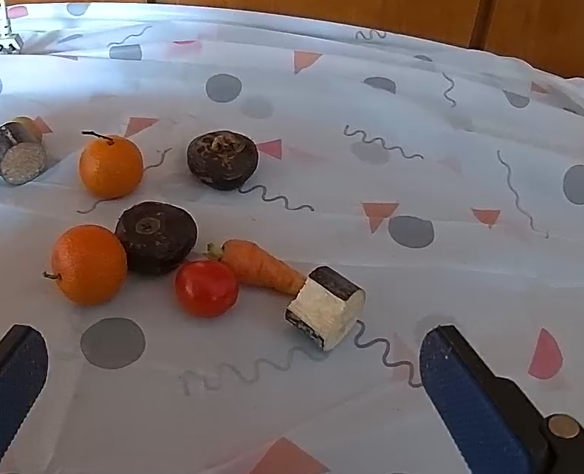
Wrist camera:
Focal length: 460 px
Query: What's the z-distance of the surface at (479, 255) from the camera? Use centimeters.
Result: 27.3
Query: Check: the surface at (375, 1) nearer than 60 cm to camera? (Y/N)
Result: Y
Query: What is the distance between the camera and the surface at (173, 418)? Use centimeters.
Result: 17.6
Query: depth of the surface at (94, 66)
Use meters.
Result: 0.351
